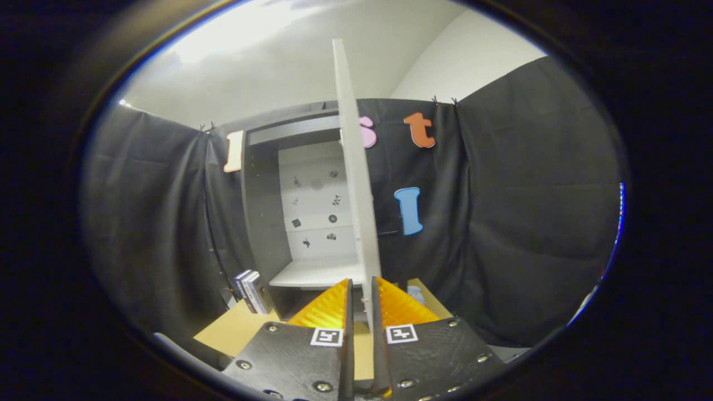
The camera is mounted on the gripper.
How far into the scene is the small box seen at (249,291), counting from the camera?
645 millimetres

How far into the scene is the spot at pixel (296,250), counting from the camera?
803 millimetres

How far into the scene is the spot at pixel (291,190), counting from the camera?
807 millimetres

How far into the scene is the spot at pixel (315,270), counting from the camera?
643 millimetres

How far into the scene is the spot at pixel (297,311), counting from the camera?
603 millimetres

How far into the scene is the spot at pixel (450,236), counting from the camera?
930 millimetres

